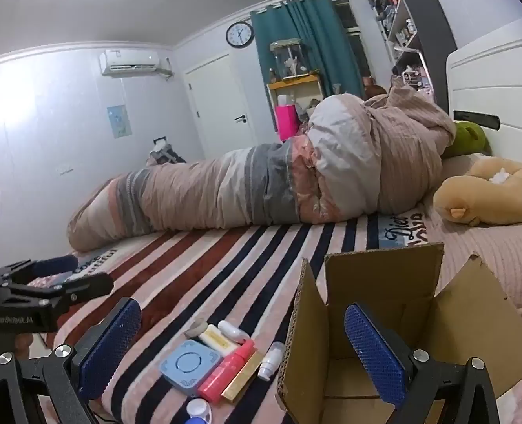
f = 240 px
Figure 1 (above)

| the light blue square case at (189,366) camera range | 291 mm |
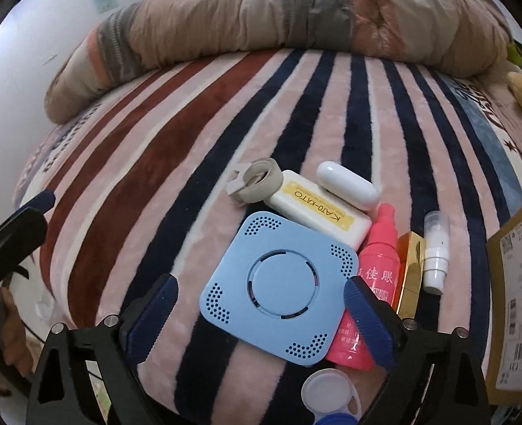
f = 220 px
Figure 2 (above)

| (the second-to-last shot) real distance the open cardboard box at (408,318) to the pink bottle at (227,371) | 246 mm |
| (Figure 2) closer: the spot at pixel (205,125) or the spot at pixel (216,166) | the spot at pixel (216,166) |
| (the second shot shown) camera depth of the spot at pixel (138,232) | 183 mm |
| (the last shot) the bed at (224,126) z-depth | 253 mm |
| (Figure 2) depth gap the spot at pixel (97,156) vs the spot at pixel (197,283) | 135 mm |
